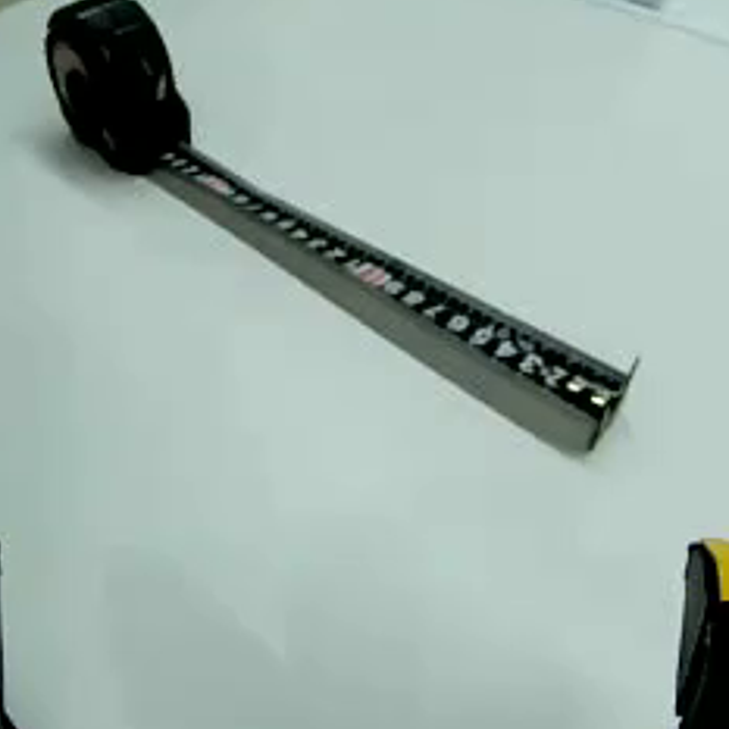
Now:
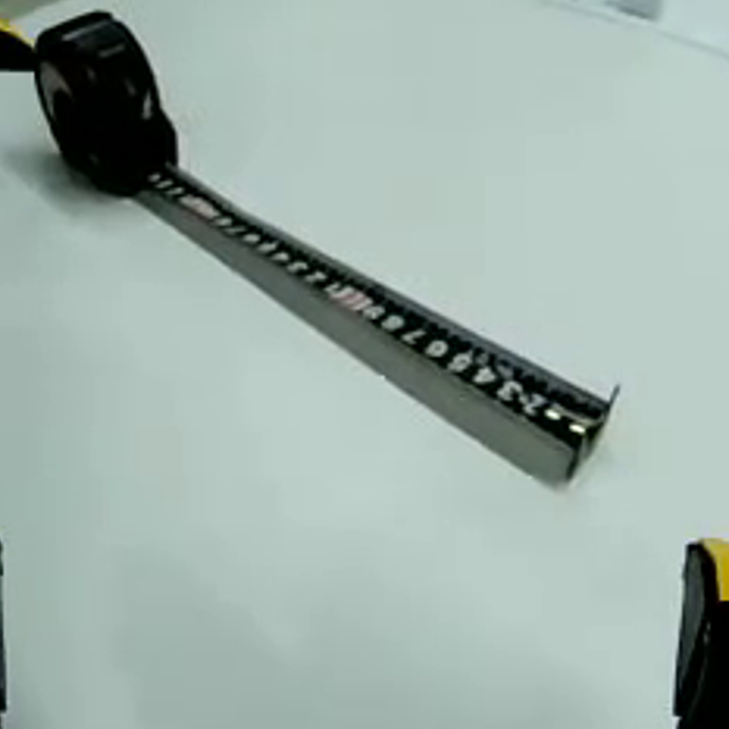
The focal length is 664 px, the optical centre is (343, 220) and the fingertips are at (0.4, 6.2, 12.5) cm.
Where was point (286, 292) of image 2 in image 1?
[304, 268]
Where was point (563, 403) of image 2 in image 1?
[584, 376]
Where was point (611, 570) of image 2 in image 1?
[621, 551]
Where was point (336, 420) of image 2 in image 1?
[358, 394]
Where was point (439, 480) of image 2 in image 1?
[454, 457]
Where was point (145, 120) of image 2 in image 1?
[159, 100]
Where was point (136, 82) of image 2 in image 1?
[152, 62]
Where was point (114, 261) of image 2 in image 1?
[127, 239]
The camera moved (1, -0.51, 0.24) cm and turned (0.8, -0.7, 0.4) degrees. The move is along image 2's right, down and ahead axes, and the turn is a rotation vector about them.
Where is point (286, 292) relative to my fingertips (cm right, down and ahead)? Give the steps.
Match in image 1: (304, 268)
Lens distortion: small
Without the rotation = (304, 268) rotated by (-0.8, 0.7, -0.4) degrees = (312, 278)
Parallax in x = 312 − 286 = 26 px
Pixels from centre = 312 − 343 = -31 px
Depth = (focal length × move right − pixels from centre × move ahead) / parallax = (664 × 1 − (-31) × 0.24) / 26 = (664 − (-7.44)) / 26 = 671.44 / 26 = 25.8 cm
Right of the camera = (x − centre x) × depth / focal length = (286 − 343) × 25.8 / 664 = -2.2 cm
Down from the camera = (y − centre y) × depth / focal length = (292 − 220) × 25.8 / 664 = 2.8 cm
From the fingertips = (right, down, depth) − fingertips = (-2.2, 2.8, 25.8) − (0.4, 6.2, 12.5) = (-2.6, -3.4, 13.3) cm
Would closing now pinch that exact spot? no
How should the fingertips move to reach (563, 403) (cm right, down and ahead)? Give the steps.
Match in image 1: (584, 376)
Lens distortion: noticeable, but triangulation still works here
Without the rotation = (584, 376) rotated by (-0.8, 0.7, -0.4) degrees = (595, 385)
Parallax in x = 595 − 563 = 32 px
Pixels from centre = 595 − 343 = 252 px
Depth = (focal length × move right − pixels from centre × move ahead) / parallax = (664 × 1 − 252 × 0.24) / 32 = (664 − 60.48) / 32 = 603.52 / 32 = 18.9 cm
Right of the camera ≈ 6.7 cm
Down from the camera ≈ 5.6 cm
From the fingertips = (right, down, depth) − fingertips = (6.7, 5.6, 18.9) − (0.4, 6.2, 12.5) = (6.3, -0.6, 6.4) cm
Would closing now pinch that exact spot? no
